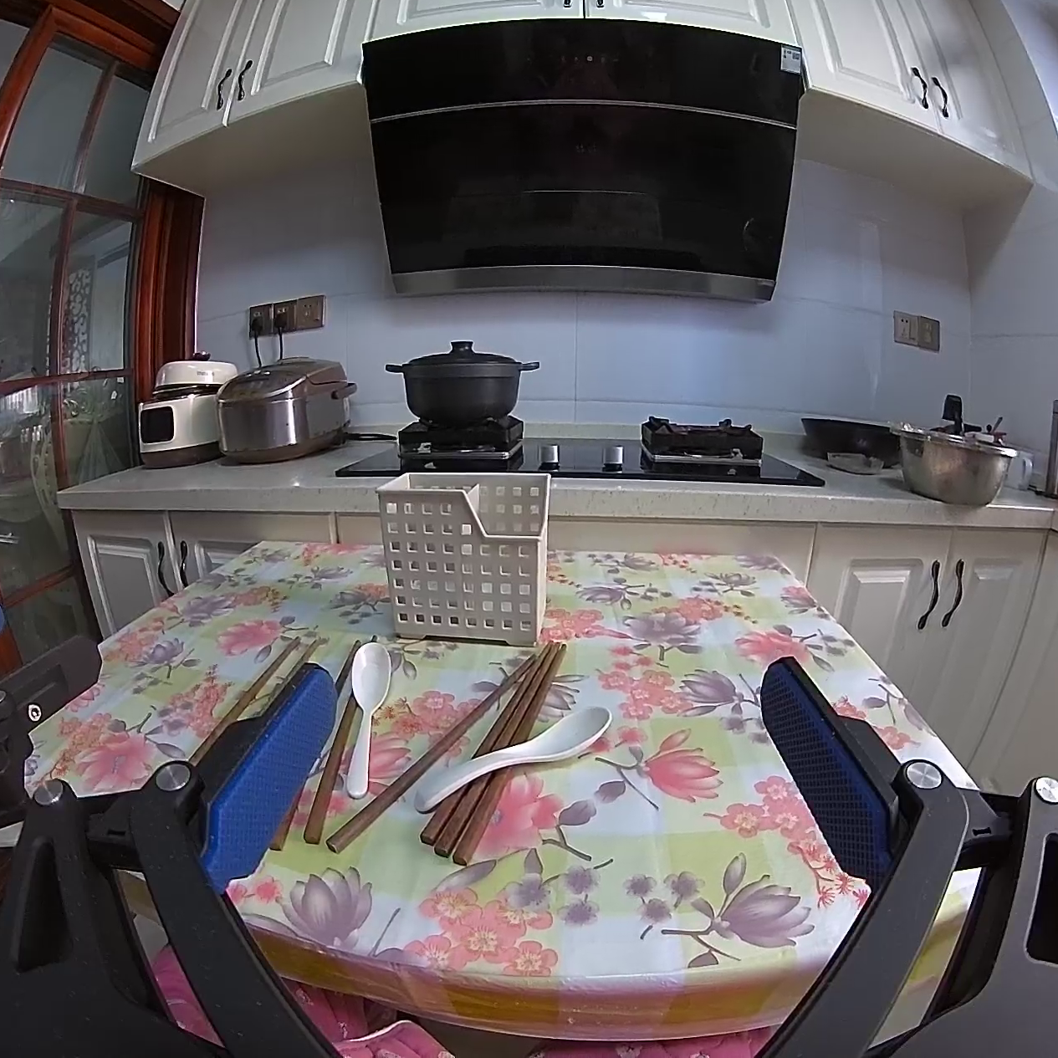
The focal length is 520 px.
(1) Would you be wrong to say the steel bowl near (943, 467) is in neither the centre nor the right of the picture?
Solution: Yes
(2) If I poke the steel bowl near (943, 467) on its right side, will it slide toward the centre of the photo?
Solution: Yes
